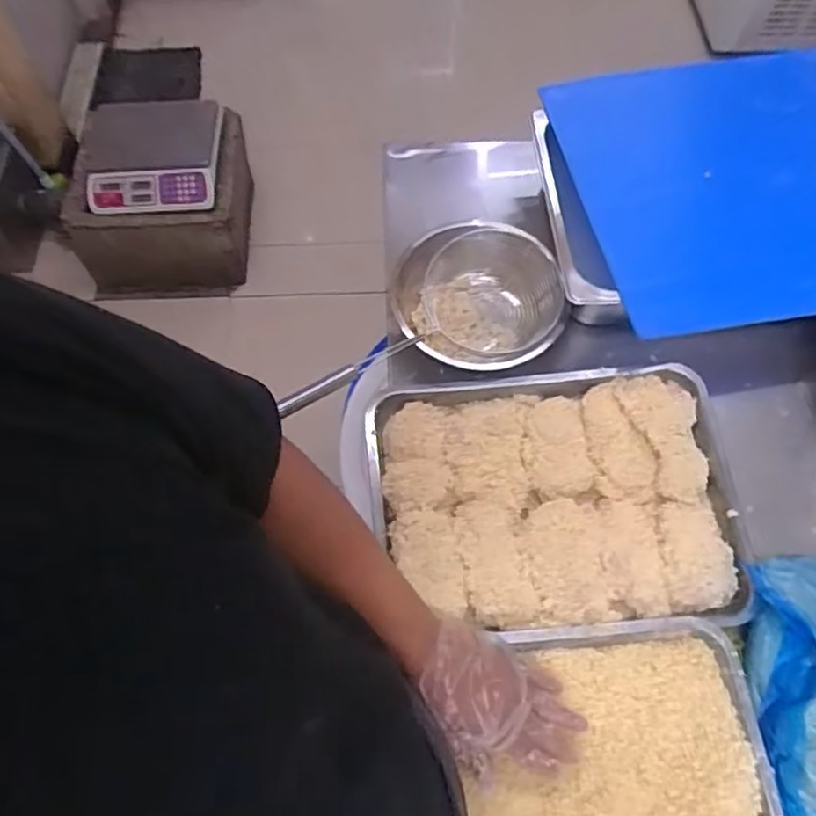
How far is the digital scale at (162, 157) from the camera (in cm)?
171.1
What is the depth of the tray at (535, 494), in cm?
69.8
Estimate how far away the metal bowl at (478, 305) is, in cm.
80.8
